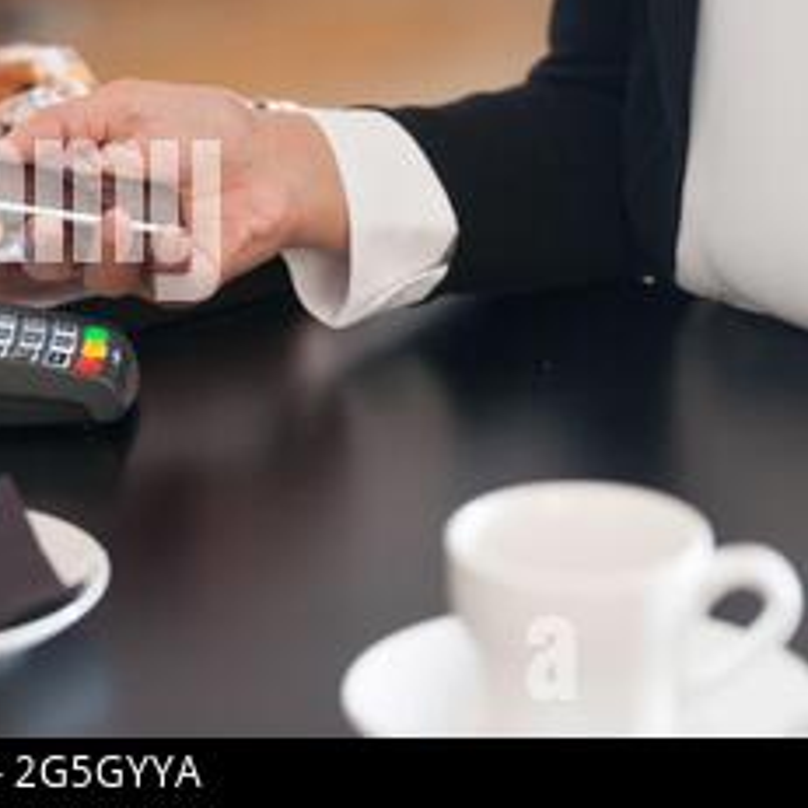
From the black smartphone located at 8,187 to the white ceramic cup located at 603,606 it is 42 centimeters.
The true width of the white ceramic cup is 8 centimeters.
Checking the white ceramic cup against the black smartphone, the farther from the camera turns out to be the black smartphone.
